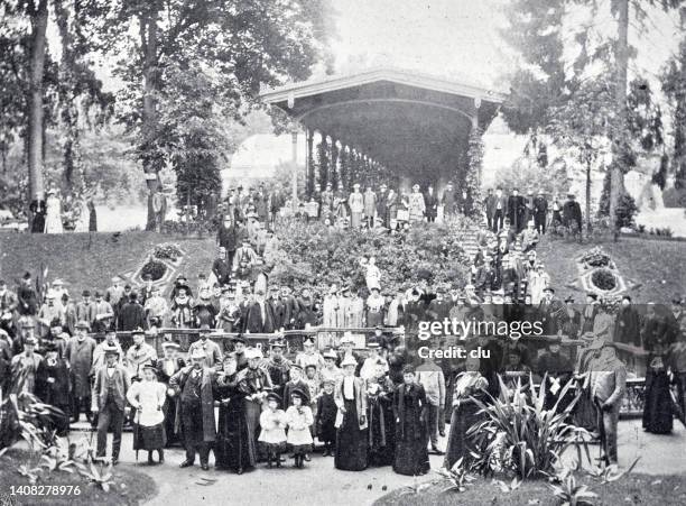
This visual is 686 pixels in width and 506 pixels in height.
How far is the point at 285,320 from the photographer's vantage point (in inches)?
516

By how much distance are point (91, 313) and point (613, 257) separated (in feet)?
36.4

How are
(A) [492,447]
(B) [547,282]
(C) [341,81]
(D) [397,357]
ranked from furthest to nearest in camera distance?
(C) [341,81], (B) [547,282], (D) [397,357], (A) [492,447]

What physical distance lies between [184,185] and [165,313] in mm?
6558

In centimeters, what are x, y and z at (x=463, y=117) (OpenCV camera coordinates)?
(347, -390, 2219)

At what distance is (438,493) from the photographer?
7.71m

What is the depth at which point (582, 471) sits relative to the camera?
772 centimetres

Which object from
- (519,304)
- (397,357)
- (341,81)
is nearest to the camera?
(397,357)

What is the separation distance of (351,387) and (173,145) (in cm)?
1063

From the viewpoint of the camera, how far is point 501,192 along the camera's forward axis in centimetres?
1891

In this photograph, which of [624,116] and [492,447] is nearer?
[492,447]

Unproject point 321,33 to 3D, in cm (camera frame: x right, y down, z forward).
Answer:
(-39, -388, 1360)

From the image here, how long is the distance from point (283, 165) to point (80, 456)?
29.9 metres

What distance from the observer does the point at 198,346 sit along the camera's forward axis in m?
9.95

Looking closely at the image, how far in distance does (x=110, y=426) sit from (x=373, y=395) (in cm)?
366

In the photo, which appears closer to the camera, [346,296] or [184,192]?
[346,296]

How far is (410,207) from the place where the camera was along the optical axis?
19.2 metres

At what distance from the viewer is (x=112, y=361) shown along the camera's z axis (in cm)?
934

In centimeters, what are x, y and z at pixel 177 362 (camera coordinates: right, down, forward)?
(-212, 141, 988)

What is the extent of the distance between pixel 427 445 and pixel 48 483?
419 centimetres

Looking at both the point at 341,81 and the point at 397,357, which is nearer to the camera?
the point at 397,357

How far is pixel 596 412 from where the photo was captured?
9602 millimetres

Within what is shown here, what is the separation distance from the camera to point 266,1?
14336mm
